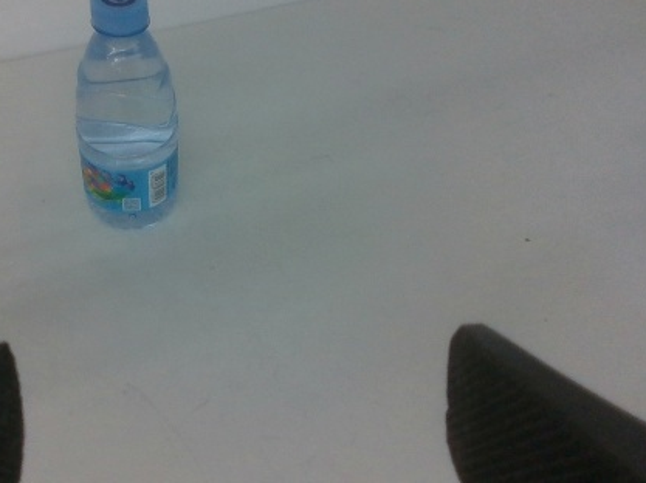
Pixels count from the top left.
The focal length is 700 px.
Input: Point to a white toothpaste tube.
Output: I don't see the white toothpaste tube anywhere in the frame.
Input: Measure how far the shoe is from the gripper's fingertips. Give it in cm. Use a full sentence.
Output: I don't see any shoe in this image.
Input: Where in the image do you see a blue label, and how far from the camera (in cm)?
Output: <129, 186>, 45.3 cm
